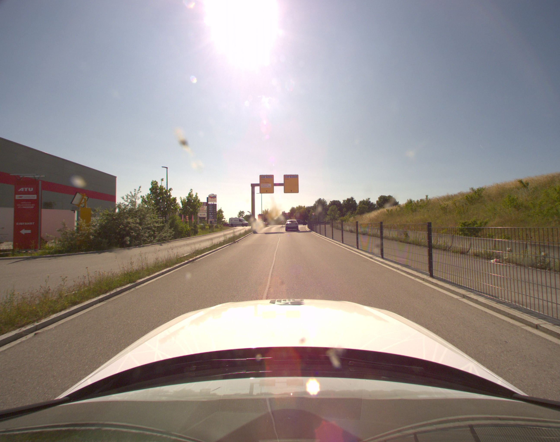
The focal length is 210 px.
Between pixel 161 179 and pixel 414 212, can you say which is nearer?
pixel 161 179

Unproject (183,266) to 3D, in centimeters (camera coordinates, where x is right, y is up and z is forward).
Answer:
(-367, -168, 764)

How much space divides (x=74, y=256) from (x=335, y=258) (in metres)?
11.8

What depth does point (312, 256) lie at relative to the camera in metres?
8.76

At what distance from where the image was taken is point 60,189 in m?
24.4

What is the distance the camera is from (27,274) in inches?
253

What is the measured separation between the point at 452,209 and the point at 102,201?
4346 centimetres

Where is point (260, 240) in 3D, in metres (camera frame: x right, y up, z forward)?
(-1.95, -1.69, 17.05)

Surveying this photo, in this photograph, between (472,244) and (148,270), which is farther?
(472,244)

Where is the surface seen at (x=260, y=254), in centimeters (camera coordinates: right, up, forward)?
(-112, -159, 974)

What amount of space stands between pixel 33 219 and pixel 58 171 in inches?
779

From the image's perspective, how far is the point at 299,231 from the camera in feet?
85.1

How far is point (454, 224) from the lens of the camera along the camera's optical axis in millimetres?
15330

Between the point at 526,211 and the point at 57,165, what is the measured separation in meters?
42.6

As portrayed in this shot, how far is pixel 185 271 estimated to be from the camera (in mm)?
6765

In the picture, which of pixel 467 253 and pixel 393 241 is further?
pixel 393 241

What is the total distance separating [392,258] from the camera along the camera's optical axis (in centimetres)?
803

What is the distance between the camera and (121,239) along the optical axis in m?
12.4

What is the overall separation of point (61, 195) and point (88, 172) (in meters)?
5.16

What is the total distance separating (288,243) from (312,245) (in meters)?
2.04

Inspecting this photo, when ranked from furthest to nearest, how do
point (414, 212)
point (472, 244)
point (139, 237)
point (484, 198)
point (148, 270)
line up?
point (414, 212) > point (484, 198) > point (139, 237) > point (472, 244) > point (148, 270)

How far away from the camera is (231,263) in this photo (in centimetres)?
789

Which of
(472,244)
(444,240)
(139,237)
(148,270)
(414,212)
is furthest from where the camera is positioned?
(414,212)
